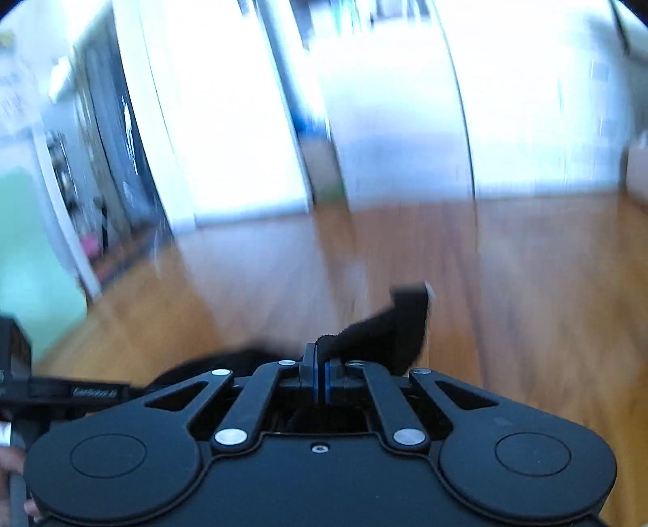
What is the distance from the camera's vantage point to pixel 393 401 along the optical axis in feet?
0.232

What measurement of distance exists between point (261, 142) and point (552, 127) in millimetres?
1088

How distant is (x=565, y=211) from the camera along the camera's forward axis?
0.620 meters

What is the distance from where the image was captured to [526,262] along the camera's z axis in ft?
1.585

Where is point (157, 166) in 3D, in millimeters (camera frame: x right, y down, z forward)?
(-925, -637, 1379)

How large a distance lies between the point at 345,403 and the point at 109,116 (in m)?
2.492

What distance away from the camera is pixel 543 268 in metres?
0.449

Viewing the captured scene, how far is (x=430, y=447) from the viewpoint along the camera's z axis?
0.175 feet

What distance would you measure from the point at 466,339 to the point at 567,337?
0.153 metres

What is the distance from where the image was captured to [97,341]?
64.3 cm

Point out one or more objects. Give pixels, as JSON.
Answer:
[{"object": "cloth", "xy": [389, 328]}]

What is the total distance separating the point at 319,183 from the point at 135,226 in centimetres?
158.8

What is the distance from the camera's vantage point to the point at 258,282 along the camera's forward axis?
0.691m

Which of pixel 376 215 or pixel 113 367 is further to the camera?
pixel 376 215

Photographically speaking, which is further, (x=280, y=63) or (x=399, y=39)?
(x=280, y=63)

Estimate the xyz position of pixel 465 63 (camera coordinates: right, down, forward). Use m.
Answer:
(0.446, -0.696, 0.695)

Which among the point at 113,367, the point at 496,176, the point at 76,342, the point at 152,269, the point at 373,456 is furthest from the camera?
the point at 152,269

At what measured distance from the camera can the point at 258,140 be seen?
3.586 feet
